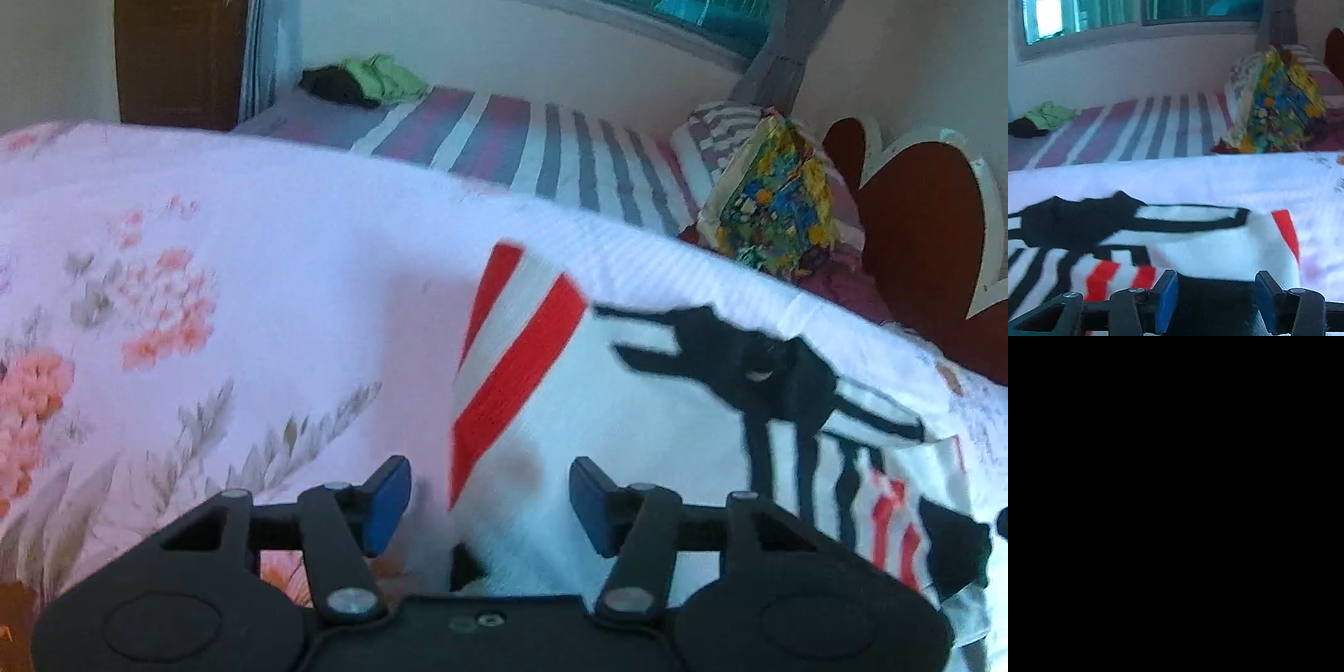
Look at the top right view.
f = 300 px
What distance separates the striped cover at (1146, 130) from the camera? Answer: I'd estimate 129.1 cm.
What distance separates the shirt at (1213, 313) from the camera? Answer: I'd estimate 18.9 cm.
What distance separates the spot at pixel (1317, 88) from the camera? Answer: I'd estimate 102.7 cm.
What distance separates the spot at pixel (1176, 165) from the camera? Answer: I'd estimate 43.2 cm.
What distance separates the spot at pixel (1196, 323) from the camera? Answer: I'd estimate 18.6 cm.
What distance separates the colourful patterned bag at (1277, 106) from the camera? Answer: I'd estimate 107.6 cm.
